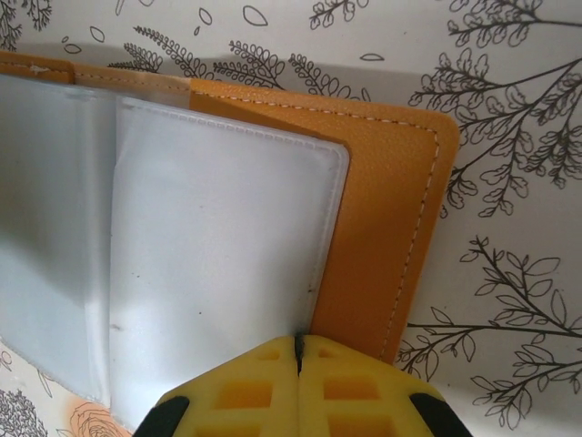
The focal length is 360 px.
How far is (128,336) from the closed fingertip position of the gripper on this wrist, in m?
0.051

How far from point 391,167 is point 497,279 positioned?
0.036m

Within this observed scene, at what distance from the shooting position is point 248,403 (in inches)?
2.84

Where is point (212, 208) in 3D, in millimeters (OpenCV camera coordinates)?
(-19, -2, 84)

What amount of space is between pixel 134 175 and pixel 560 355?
10.8 centimetres

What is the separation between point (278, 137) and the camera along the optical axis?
0.075 metres

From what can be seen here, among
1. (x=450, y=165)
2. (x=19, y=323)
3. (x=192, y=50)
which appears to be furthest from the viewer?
(x=19, y=323)

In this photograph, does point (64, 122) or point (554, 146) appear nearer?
point (554, 146)

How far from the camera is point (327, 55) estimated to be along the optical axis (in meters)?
0.079

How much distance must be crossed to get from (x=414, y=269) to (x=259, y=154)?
0.136 ft

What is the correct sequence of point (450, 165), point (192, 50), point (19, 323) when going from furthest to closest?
point (19, 323) → point (192, 50) → point (450, 165)

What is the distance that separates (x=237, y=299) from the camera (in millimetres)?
89

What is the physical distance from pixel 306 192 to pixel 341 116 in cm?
1.7

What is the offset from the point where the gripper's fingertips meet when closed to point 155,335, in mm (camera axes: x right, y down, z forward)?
(-41, -2, 8)

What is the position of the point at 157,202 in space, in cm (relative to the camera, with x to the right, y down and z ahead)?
(-3.4, -0.4, 8.9)

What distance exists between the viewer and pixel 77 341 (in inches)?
4.39

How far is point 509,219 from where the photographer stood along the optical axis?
7.5 centimetres

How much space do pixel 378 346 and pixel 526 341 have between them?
1.29 inches

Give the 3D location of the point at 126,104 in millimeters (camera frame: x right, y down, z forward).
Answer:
(-41, -28, 86)

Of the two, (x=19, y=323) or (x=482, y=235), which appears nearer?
(x=482, y=235)

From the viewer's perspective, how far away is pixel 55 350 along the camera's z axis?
0.118m

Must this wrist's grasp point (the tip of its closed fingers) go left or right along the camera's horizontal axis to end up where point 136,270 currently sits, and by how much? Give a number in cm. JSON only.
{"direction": "left", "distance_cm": 4.4}

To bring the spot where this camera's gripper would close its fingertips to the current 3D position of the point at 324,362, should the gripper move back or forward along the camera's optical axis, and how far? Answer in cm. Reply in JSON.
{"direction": "back", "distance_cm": 1.8}

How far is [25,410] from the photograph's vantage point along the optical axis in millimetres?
154

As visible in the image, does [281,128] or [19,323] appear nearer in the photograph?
[281,128]

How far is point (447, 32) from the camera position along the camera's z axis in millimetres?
70

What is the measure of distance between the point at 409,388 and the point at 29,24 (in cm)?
13.9
